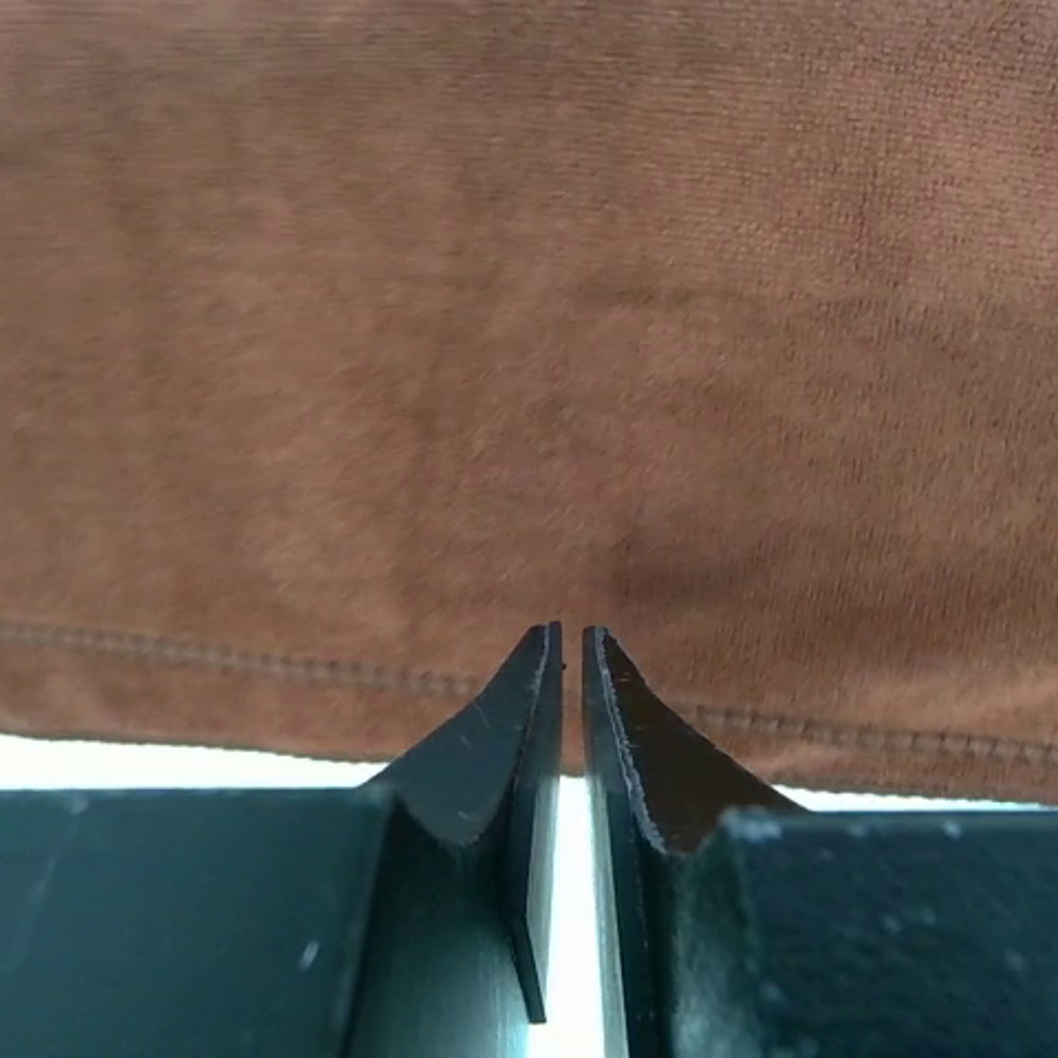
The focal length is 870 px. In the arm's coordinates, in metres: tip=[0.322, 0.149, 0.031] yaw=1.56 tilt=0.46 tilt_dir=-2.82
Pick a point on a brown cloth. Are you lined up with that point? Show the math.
Brown cloth: at (318, 347)
Spot straight below the gripper: (589, 585)
Error right in the image ~ -0.048 m
Error up in the image ~ 0.045 m
Image right, in the arm's axes = (cos(yaw), sin(yaw)) = (cos(1.56), sin(1.56)) = (0.011, 1.000)
Image up, in the arm's axes = (-sin(yaw), cos(yaw)) = (-1.000, 0.011)
Move = error right * image right + error up * image up = -0.048 * (0.011, 1.000) + 0.045 * (-1.000, 0.011) = (-0.046, -0.048) m
Goal = tip + move = (0.322, 0.149) + (-0.046, -0.048) = (0.276, 0.101) m
Length of the move = sqrt((-0.046)**2 + (-0.048)**2) = 0.066 m
Lined up (within 0.02 m)? 0.066 >= 0.02, so no
